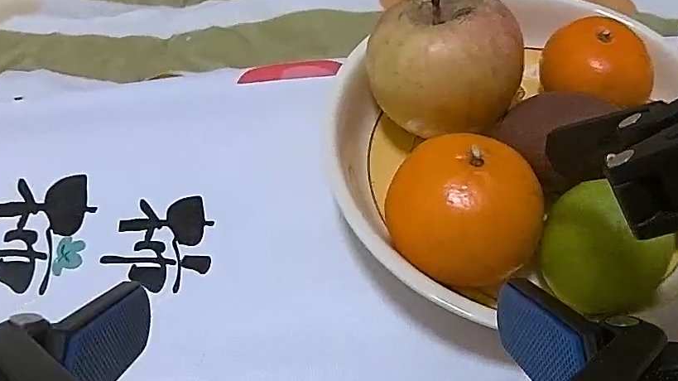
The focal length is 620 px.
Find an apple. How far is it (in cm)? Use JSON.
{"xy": [444, 58], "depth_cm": 24.9}
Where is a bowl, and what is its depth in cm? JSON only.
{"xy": [366, 147], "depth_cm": 28.7}
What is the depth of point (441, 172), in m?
0.22
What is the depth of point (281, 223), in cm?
27.8
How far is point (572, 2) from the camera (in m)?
0.31
